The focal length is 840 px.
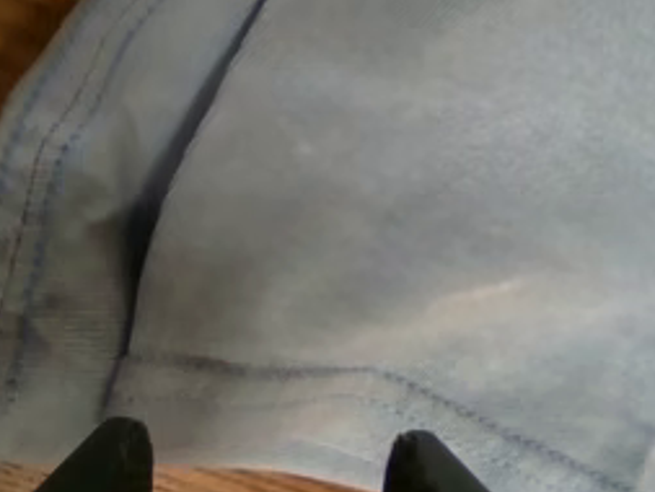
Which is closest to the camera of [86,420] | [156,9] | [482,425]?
[156,9]

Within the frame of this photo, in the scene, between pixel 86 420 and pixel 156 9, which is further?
pixel 86 420

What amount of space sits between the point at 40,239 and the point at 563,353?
0.10 meters

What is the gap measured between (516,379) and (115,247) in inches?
3.38

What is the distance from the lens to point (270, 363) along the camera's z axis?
0.16 m

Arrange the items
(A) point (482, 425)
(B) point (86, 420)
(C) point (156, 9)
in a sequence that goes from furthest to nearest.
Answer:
(A) point (482, 425) > (B) point (86, 420) > (C) point (156, 9)

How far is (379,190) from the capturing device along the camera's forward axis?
15.2 centimetres

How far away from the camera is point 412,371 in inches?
6.73

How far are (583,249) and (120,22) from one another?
0.317 feet

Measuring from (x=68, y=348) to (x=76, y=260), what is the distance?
16 millimetres

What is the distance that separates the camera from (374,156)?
150 millimetres

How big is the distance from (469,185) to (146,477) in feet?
0.27

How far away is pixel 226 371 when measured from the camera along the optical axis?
15.8 cm

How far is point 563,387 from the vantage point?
7.11 inches

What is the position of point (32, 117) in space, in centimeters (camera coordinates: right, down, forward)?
(-4.8, -2.1, 13.2)

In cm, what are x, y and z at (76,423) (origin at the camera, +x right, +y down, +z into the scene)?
(-4.5, 3.2, 15.2)

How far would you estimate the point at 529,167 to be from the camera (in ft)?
0.51

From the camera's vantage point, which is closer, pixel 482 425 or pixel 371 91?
pixel 371 91

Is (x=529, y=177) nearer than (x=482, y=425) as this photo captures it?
Yes

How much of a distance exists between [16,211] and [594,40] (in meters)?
0.10

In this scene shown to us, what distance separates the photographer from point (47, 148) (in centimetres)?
13.5

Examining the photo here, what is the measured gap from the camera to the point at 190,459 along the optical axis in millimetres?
165

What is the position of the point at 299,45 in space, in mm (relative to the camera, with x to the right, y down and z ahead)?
(-5, -34, 139)
